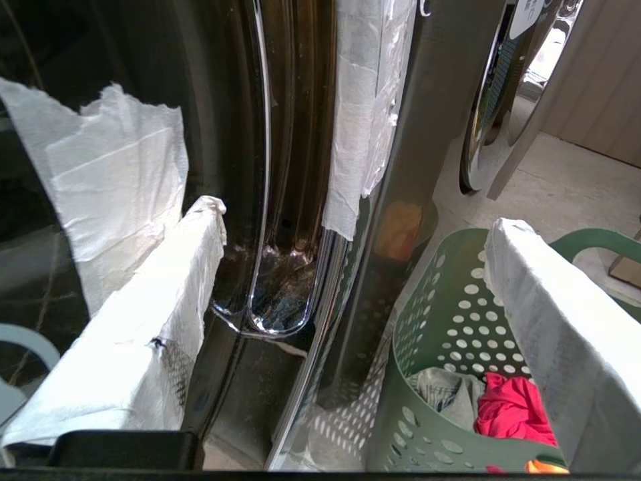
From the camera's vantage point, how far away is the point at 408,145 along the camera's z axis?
1.144ft

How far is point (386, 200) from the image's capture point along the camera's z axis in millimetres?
366

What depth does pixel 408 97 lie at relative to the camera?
319 millimetres

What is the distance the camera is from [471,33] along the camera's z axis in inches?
12.47

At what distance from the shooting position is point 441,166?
15.91 inches

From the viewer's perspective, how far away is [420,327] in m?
0.596

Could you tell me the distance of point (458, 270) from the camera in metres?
0.543

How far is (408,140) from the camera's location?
345mm

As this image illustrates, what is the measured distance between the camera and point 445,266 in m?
0.542
